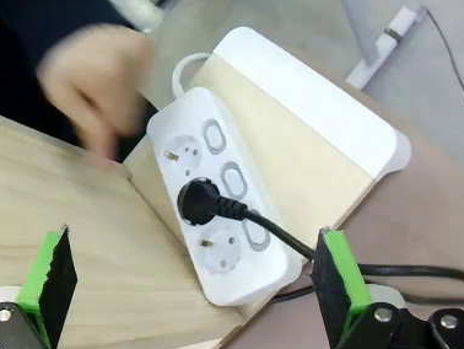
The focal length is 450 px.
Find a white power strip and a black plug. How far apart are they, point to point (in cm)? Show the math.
White power strip: at (243, 266), depth ≈ 30.3 cm
Black plug: at (200, 202), depth ≈ 32.8 cm
Offset in the image plane ≈ 5.2 cm
Depth offset = 32.8 − 30.3 = 2.5 cm
Total distance = √(offset in the image plane² + depth offset²) = √(5.2² + 2.5²) = 5.8 cm
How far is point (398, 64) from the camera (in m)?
1.269
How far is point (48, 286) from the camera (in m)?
0.108
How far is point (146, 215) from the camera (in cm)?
38.6
